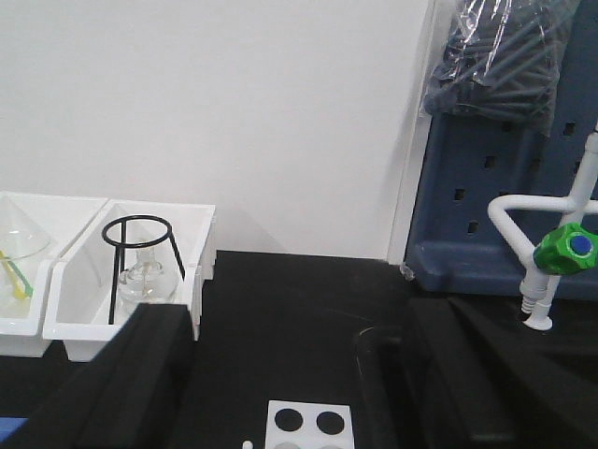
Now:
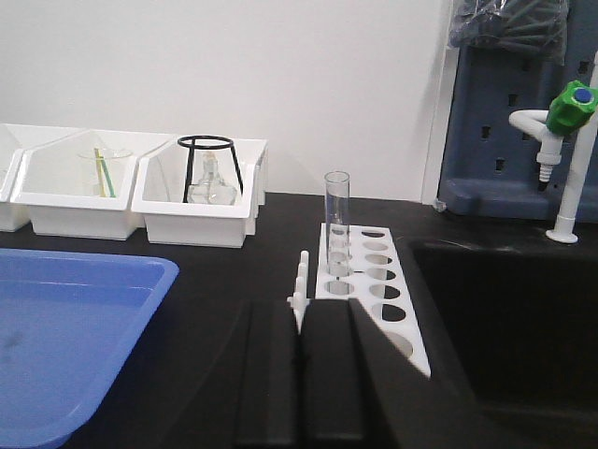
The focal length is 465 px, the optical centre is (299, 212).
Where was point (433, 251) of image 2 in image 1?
[399, 349]
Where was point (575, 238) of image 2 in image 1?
[550, 324]
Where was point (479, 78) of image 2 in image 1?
[455, 138]
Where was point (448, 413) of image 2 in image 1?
on the gripper
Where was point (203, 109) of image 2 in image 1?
[139, 163]
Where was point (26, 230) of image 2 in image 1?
out of view
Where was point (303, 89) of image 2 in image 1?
[256, 142]
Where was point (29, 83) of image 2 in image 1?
out of view
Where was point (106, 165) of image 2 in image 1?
[15, 265]
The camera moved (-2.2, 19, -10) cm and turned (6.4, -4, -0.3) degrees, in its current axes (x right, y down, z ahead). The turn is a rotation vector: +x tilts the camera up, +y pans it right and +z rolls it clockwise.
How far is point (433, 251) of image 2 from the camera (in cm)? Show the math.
Same point in image 1: (399, 349)
Lens distortion: small
With the camera's turn undone = (399, 349) rotated by (-6.4, 4, 0.3) degrees = (438, 411)
Shift in y = 411 - 251 = 160 px
Pixels from centre = 411 - 212 = 199 px
Depth = (focal length * move down - pixels from centre * move ahead) / shift = (465 * 19 - 199 * (-10)) / 160 = (8835 - (-1990)) / 160 = 10825 / 160 = 67.7 cm
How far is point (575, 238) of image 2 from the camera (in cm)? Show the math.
Same point in image 1: (550, 324)
Lens distortion: small
With the camera's turn undone = (550, 324) rotated by (-6.4, 4, 0.3) degrees = (603, 388)
Shift in y = 388 - 238 = 150 px
Pixels from centre = 388 - 212 = 176 px
Depth = (focal length * move down - pixels from centre * move ahead) / shift = (465 * 19 - 176 * (-10)) / 150 = (8835 - (-1760)) / 150 = 10595 / 150 = 70.6 cm
